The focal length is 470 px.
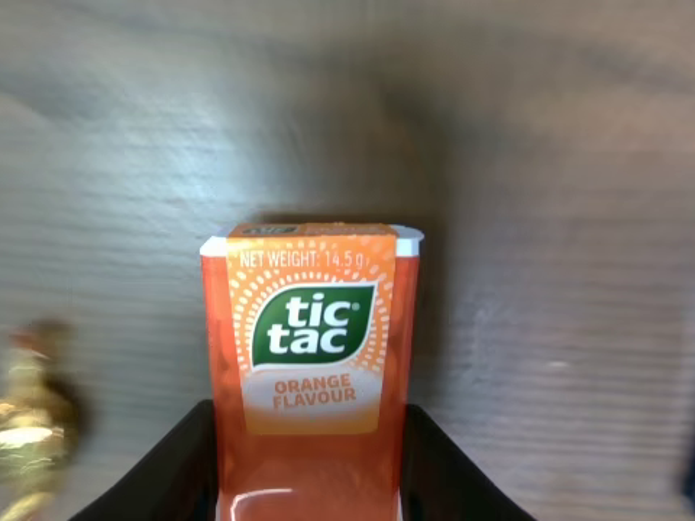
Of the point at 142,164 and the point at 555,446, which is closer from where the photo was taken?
the point at 142,164

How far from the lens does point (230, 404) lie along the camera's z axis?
0.082 m

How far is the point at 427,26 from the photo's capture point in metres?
0.095

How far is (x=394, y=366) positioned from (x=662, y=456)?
3.22 inches

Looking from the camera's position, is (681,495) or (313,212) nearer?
(313,212)

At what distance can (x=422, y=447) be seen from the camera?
0.261 ft

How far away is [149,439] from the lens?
0.108 metres

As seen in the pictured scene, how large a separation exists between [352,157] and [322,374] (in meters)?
0.045

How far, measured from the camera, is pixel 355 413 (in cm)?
8.4

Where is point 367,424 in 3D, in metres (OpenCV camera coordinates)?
(0.003, 0.029, 0.085)

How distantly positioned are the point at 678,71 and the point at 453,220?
53 millimetres

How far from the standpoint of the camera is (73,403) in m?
0.103

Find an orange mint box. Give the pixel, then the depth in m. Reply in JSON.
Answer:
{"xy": [313, 363], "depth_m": 0.081}

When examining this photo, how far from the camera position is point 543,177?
0.339 feet

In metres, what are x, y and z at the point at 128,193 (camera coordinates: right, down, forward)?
(-0.047, -0.014, 0.095)

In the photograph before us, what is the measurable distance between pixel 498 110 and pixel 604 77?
0.072 ft

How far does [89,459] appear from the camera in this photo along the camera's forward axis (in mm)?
107
